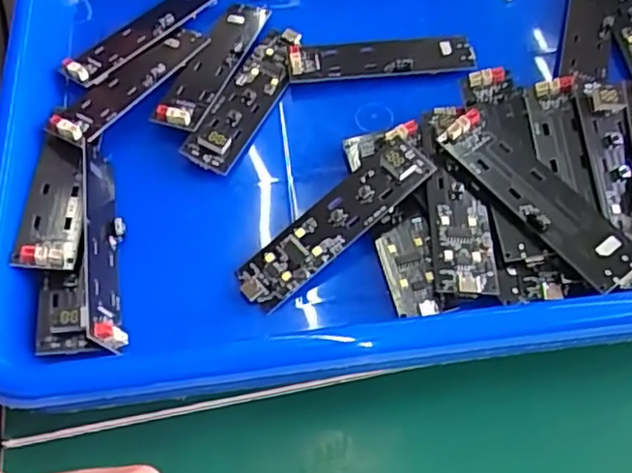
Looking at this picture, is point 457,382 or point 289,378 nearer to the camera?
point 289,378

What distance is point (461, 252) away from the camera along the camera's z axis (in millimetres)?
253

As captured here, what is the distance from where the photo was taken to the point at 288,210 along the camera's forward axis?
11.59 inches

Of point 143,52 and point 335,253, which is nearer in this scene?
point 335,253

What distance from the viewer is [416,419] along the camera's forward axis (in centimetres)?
25.7

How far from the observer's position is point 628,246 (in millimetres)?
248

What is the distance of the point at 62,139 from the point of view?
0.953 feet

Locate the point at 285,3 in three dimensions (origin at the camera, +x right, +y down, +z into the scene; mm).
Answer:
(-17, -130, 367)

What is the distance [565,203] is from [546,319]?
0.05m

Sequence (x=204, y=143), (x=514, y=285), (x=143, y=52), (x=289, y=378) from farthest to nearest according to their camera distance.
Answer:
(x=143, y=52) → (x=204, y=143) → (x=514, y=285) → (x=289, y=378)

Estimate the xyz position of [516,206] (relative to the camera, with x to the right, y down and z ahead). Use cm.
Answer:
(8.0, -1.2, 26.1)

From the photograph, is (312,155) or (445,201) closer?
(445,201)

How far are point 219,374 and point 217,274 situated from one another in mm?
56

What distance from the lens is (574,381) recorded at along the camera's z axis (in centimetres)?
25.8

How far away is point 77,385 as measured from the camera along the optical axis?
222 mm

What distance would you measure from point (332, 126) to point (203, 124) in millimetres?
60

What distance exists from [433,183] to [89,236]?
14.0 cm

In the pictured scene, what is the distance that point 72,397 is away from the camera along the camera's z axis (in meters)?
0.22

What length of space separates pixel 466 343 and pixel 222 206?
0.12m

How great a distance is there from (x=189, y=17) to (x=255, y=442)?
0.709ft

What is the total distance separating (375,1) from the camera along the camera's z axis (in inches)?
14.77

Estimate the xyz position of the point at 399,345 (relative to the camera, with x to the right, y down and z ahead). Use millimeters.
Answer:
(29, 38, 229)

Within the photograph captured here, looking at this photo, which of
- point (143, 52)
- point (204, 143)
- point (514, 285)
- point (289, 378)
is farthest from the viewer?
point (143, 52)
